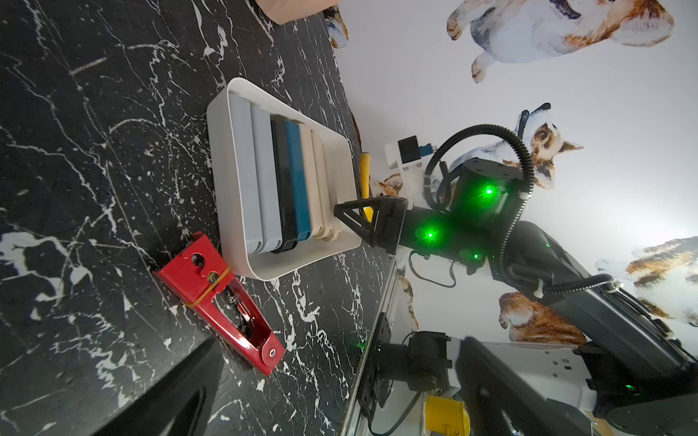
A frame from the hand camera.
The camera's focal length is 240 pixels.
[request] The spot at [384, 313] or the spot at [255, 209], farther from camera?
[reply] spot at [384, 313]
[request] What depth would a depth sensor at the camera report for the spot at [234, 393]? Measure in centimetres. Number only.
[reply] 22.6
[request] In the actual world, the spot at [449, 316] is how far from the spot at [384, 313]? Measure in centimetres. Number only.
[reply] 30.7
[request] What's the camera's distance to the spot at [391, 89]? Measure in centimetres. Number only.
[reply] 59.7
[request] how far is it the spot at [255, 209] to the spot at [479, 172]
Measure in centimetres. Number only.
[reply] 22.8
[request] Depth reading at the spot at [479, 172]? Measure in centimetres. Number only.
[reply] 25.1
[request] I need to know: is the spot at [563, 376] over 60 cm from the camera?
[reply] no
